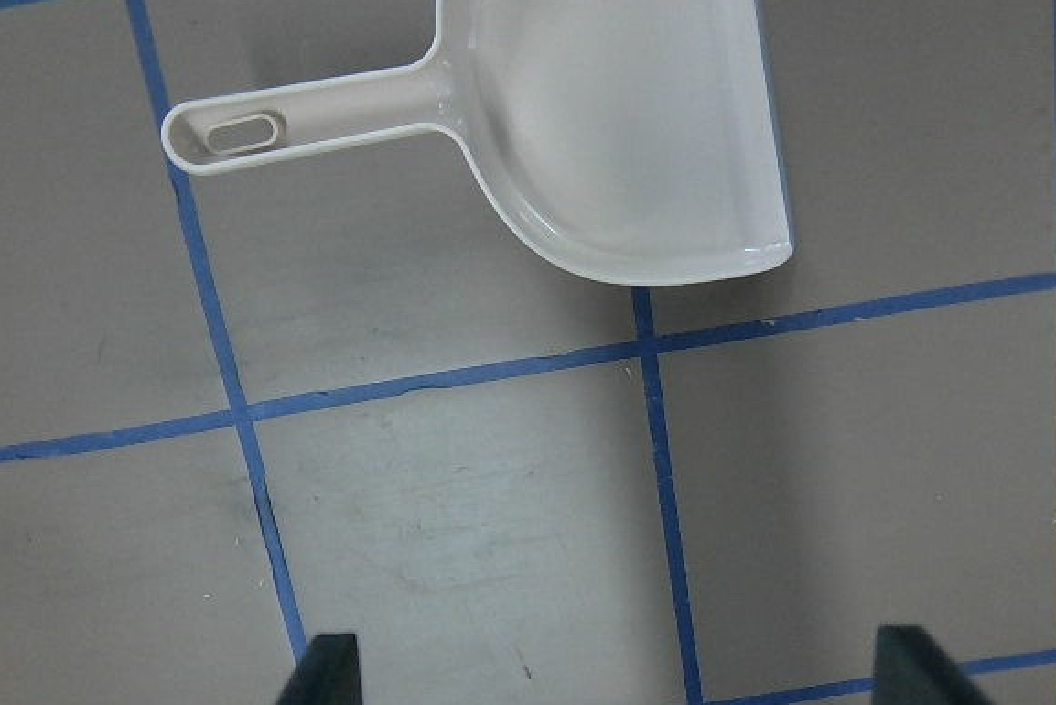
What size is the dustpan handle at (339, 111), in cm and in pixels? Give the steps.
Real size ≈ 12.9 cm
Endpoints: (164, 144), (450, 91)
Apparent size = √((450 - 164)² + (144 - 91)²) = 291 px
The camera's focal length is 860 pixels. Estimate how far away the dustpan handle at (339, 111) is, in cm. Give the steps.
Distance = focal length × real size / apparent size = 860 × 12.9 / 291 = 38.1 cm
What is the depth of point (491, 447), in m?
0.505
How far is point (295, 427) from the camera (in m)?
0.501
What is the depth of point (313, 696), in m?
0.117
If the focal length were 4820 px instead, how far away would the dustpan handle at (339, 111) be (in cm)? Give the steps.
Distance = focal length × real size / apparent size = 4820 × 12.9 / 291 = 213.7 cm
